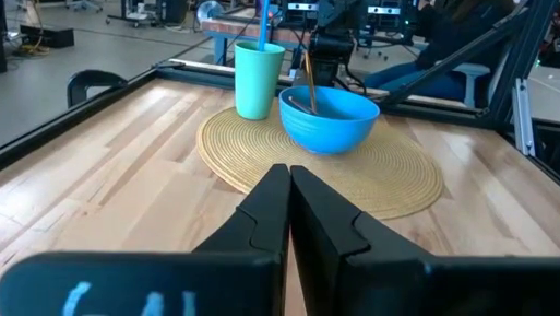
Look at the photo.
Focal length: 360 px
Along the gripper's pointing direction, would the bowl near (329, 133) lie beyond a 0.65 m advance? nope
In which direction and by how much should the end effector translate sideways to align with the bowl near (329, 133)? 7.8 cm to the right, approximately.
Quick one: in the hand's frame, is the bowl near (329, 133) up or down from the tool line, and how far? It's 12.0 cm down.
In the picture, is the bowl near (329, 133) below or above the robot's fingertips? In the picture, the bowl near (329, 133) is above the robot's fingertips.
